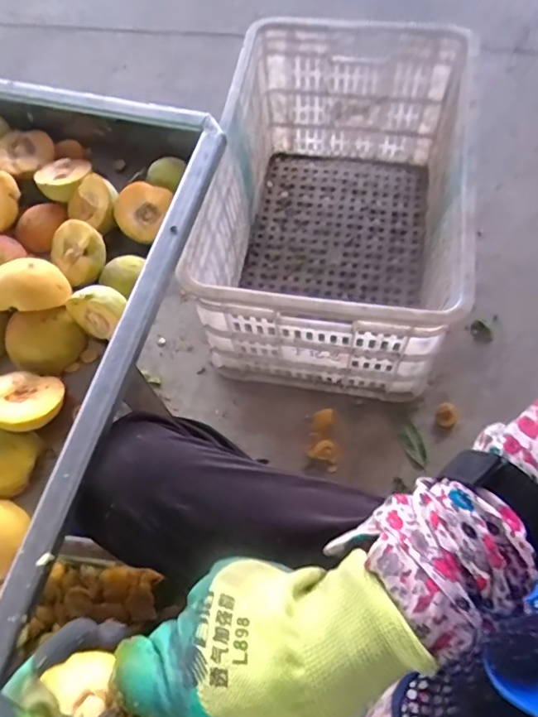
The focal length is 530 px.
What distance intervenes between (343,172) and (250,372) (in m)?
0.448

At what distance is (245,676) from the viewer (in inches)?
9.17

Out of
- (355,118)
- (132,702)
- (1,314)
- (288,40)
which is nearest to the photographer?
(132,702)

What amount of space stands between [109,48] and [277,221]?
0.709 meters

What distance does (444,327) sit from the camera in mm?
645

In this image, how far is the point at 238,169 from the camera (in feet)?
2.708

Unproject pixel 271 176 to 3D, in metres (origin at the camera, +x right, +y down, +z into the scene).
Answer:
(0.004, -0.363, 1.067)

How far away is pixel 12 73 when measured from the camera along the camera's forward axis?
4.076 feet

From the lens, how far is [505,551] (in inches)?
9.88

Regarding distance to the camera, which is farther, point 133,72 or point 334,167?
point 133,72

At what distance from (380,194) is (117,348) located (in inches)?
30.77

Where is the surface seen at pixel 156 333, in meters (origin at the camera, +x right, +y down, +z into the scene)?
(-0.197, -0.044, 0.933)

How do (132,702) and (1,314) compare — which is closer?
(132,702)

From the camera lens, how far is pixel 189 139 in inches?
20.84

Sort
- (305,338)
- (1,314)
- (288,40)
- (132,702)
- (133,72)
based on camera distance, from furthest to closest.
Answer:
(133,72) > (288,40) > (305,338) > (1,314) > (132,702)

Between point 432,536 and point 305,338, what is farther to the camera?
point 305,338

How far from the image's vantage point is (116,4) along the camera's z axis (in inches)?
53.90

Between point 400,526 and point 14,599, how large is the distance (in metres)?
0.251

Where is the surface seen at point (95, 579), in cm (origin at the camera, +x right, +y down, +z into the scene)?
(-18.7, 23.7, 57.6)

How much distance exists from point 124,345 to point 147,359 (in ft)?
1.649

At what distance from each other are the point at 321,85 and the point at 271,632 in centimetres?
91.3

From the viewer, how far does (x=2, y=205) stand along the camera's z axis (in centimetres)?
51.2

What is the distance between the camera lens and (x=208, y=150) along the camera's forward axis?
49.8 cm
